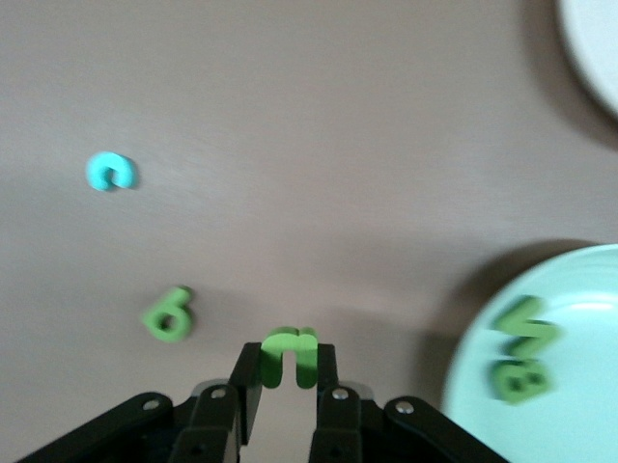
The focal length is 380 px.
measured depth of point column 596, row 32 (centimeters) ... 22
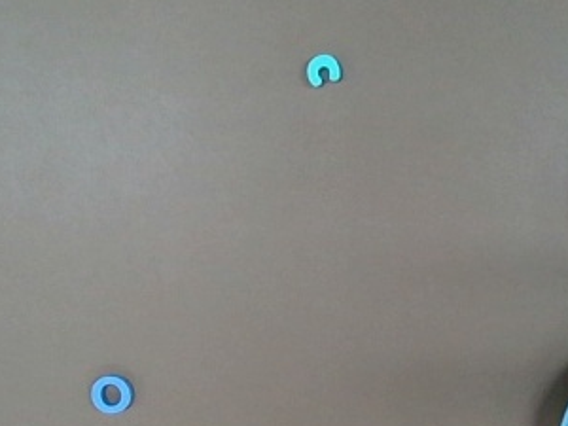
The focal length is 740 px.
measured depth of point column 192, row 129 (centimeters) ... 59
